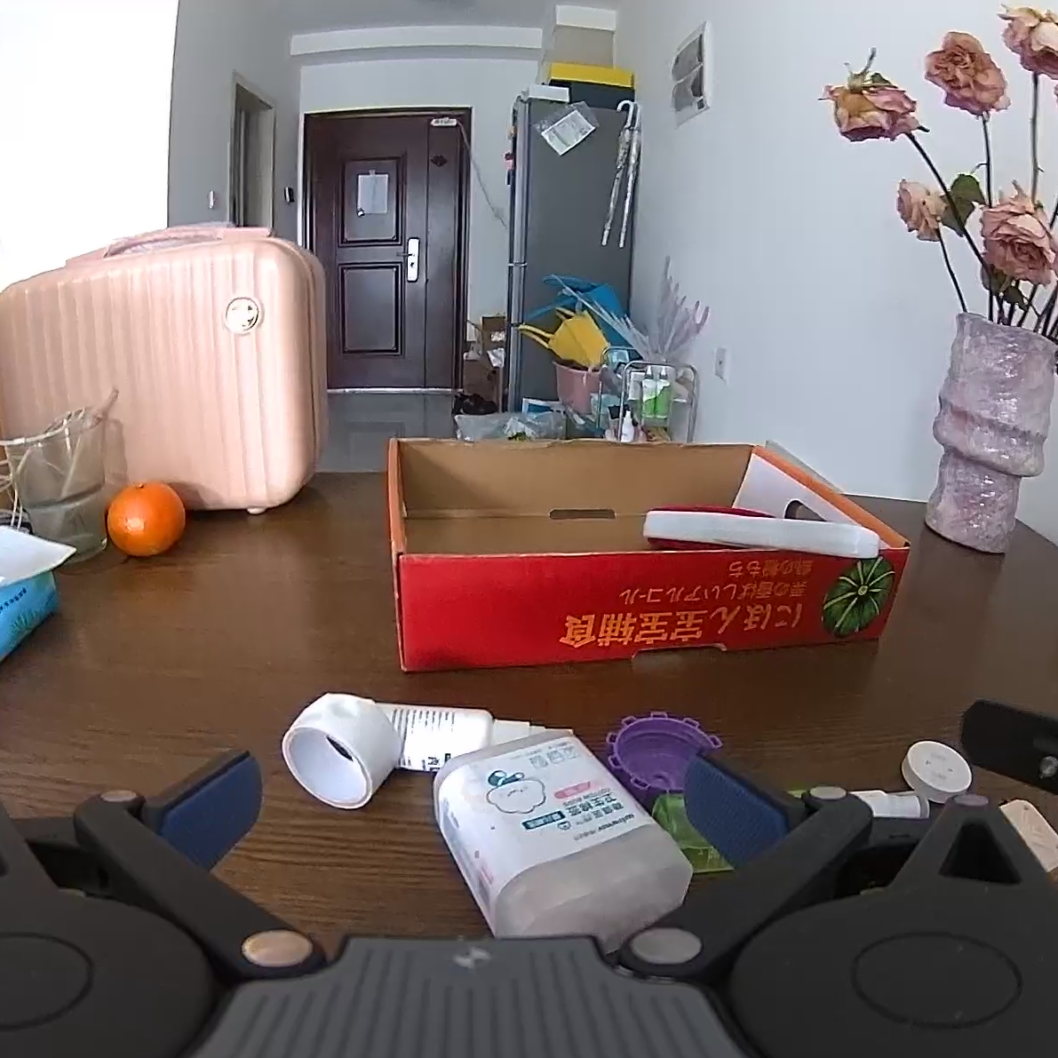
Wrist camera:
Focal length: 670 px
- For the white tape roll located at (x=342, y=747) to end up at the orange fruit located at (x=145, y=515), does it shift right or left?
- Left.
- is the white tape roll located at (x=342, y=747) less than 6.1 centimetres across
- Yes.
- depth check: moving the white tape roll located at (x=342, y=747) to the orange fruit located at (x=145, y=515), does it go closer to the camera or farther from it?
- Farther.
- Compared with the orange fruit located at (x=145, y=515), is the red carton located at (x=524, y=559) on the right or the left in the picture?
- Right.
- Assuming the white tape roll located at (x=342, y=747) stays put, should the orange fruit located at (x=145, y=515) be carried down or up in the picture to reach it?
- Down.
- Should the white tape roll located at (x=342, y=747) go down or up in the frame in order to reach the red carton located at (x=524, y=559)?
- Up.
